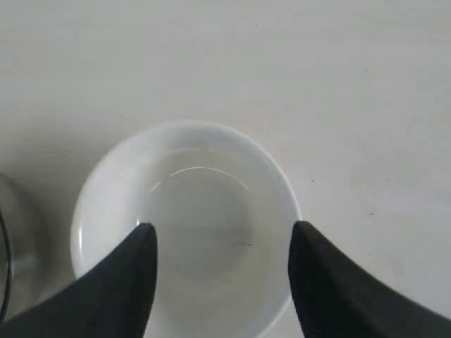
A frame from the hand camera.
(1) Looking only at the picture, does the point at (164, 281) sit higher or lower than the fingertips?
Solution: Lower
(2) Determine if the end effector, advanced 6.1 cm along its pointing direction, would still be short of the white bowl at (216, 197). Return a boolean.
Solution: True
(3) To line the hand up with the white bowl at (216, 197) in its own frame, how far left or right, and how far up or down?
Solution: Left 0.4 cm, then down 3.9 cm
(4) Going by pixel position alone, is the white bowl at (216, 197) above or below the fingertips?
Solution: Above
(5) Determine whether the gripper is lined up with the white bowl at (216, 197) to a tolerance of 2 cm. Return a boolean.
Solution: False
